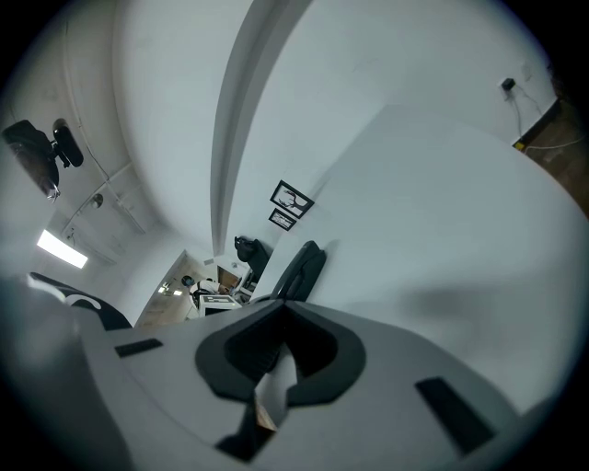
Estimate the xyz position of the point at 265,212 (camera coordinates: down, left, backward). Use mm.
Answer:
(-209, 264, -1292)

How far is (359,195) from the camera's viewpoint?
1.011ft

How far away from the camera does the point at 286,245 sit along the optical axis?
722 millimetres

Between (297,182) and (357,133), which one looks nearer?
(357,133)

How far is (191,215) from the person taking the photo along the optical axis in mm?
1576

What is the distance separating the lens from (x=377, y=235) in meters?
0.19

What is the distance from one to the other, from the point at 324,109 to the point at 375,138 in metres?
0.37

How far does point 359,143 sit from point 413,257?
0.62m

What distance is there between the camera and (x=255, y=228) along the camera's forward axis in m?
1.58

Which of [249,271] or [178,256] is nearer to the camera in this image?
[249,271]

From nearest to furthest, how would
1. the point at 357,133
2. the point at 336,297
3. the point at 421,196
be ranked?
1. the point at 421,196
2. the point at 336,297
3. the point at 357,133

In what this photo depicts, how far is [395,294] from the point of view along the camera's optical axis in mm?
120

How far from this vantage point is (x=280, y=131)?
70.9 centimetres

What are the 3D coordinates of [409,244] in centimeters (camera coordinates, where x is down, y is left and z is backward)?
(1.2, -13.3, -13.2)

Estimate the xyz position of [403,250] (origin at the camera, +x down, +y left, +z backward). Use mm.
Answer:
(19, -128, -137)

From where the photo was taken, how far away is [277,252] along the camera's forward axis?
826 millimetres

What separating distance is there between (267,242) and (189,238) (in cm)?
185.7

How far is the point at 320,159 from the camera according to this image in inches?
30.25

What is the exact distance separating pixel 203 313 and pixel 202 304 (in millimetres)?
15

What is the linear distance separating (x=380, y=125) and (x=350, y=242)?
49.2 centimetres

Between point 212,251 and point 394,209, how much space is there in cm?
282.7

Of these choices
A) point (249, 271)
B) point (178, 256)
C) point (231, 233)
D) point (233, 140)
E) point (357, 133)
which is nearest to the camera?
point (357, 133)

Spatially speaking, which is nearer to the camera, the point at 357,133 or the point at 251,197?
the point at 357,133
